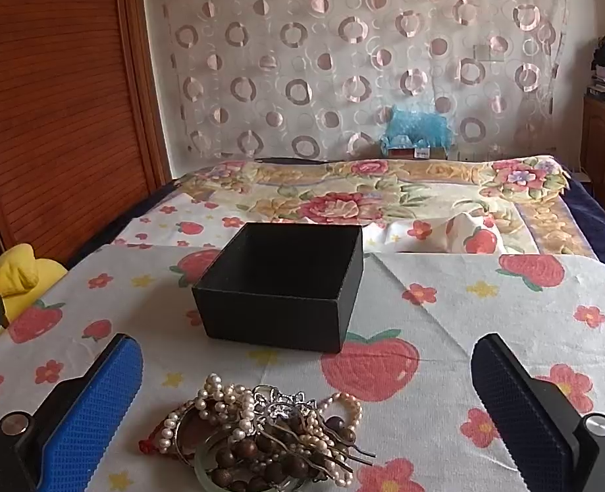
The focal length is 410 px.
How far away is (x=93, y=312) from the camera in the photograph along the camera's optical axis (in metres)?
0.411

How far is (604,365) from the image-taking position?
0.257 metres

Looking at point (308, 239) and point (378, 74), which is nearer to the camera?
point (308, 239)

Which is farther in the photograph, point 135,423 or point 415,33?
point 415,33

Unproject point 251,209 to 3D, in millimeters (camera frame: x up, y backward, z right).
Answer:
(116, -1294, -163)

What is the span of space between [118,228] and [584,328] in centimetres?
115.0

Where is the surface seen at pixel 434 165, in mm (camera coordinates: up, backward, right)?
(290, -1407, 483)

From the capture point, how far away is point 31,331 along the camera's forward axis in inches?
15.04

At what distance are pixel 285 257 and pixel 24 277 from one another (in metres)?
0.514

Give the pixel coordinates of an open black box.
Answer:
[286, 286]

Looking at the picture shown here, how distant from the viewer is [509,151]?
195.1cm

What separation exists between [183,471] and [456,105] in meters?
2.130

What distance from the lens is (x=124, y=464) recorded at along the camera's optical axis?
24.2 centimetres

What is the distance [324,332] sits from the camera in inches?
12.54

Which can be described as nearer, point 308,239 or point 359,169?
point 308,239

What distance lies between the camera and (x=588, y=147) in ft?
5.762

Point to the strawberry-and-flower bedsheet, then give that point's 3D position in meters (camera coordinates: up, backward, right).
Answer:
[494,321], at (-0.070, -0.334, 0.173)

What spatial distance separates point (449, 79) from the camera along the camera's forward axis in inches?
74.79

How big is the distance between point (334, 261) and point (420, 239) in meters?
0.651
